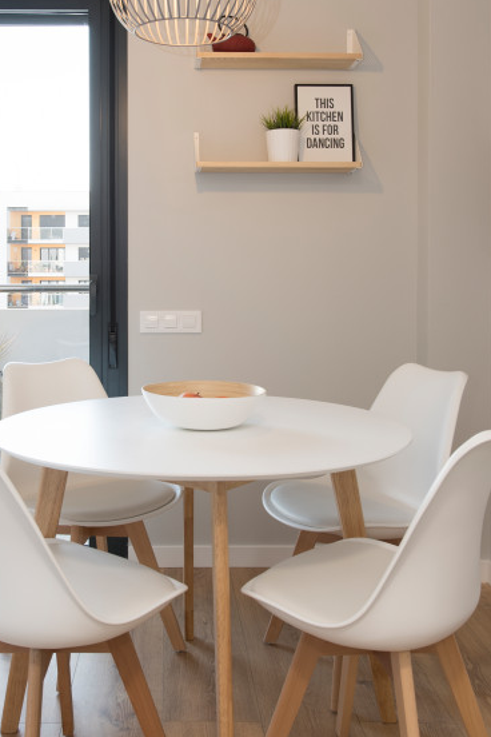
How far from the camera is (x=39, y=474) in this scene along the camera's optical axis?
2558 millimetres

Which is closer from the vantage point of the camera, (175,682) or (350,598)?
(350,598)

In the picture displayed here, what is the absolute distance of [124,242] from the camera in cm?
318

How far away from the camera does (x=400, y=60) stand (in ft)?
10.3

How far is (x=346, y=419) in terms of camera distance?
216cm

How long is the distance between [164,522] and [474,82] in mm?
2117

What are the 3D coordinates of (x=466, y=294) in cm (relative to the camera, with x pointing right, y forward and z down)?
(85, 312, -29)

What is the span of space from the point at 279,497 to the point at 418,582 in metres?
0.94

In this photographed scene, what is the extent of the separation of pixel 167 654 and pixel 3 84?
226 centimetres

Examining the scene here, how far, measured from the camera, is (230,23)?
2.10 meters

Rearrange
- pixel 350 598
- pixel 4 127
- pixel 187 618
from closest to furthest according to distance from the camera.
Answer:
1. pixel 350 598
2. pixel 187 618
3. pixel 4 127

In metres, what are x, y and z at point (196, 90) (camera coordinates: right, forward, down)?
(-0.19, 3.09, -1.11)

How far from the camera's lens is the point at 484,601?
301cm

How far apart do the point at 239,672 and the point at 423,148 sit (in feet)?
6.64

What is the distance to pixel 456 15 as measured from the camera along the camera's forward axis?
3.01 meters

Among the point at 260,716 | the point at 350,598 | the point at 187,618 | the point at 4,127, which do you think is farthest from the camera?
the point at 4,127

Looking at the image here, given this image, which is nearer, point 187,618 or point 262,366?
point 187,618

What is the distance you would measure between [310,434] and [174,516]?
1.45m

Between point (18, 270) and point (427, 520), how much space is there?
2233 millimetres

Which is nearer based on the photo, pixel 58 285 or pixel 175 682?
pixel 175 682

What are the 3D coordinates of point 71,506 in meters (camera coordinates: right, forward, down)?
(-0.52, 2.36, 0.41)

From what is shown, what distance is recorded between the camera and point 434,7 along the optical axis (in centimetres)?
300

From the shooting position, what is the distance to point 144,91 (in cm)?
307
